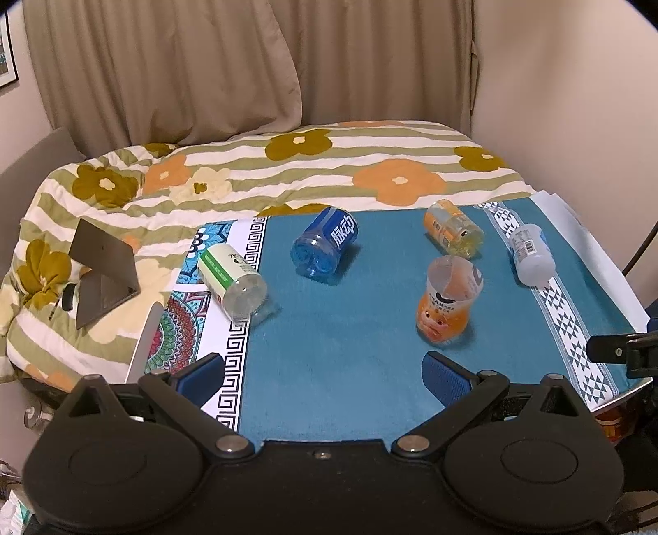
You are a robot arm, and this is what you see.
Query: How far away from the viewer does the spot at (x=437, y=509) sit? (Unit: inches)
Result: Roughly 1.6 inches from the viewpoint.
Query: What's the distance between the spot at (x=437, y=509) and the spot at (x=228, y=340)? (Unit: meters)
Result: That's roughly 0.343 meters.
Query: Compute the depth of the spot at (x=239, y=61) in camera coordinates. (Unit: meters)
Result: Roughly 1.037 meters.
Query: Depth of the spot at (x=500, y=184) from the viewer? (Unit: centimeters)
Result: About 81.9 centimeters from the camera.
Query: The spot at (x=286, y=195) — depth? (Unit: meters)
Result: 0.900 meters or so.
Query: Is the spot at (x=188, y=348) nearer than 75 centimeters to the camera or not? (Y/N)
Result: Y.
